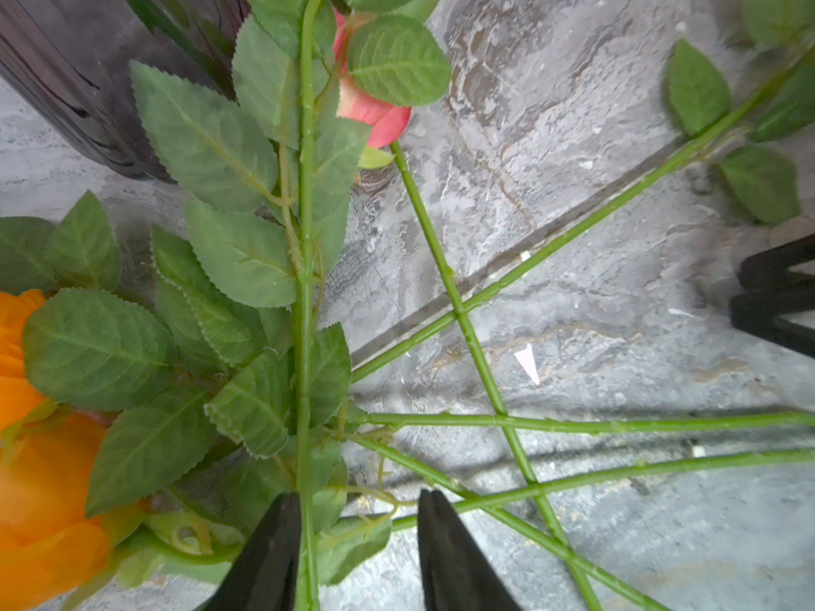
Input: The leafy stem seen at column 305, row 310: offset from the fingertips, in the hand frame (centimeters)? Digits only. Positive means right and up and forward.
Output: -2.0, 2.5, 5.7
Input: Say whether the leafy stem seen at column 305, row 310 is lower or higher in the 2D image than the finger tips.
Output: higher
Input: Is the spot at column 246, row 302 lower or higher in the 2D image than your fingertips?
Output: higher
